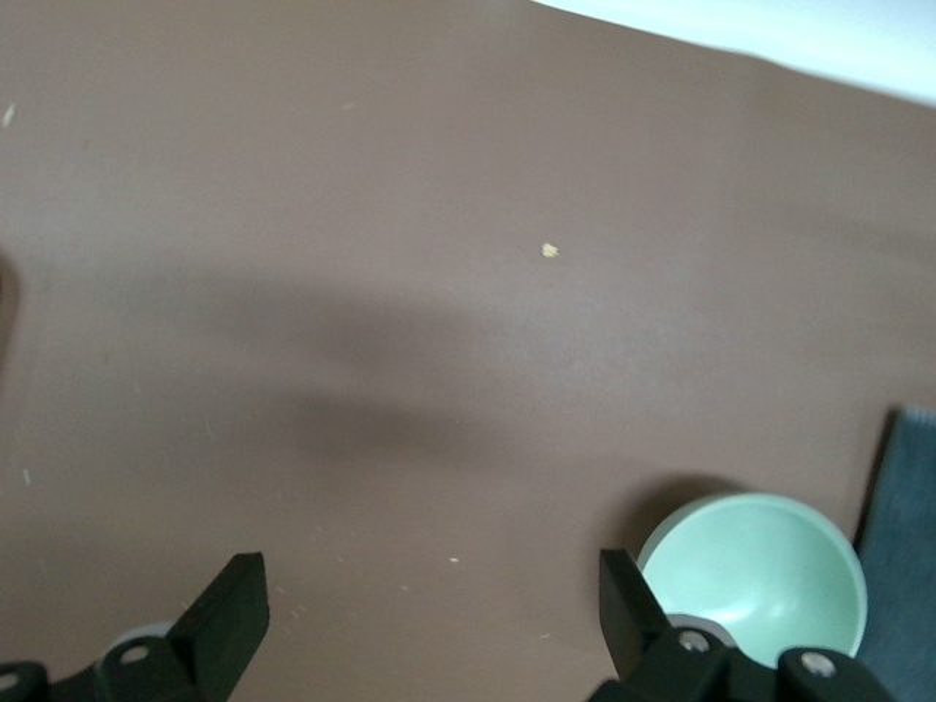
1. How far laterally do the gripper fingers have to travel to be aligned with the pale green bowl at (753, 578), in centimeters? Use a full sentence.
To be in line with the pale green bowl at (753, 578), the fingertips should slide 19.4 centimeters right.
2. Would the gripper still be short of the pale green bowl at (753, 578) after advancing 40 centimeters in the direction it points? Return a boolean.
False
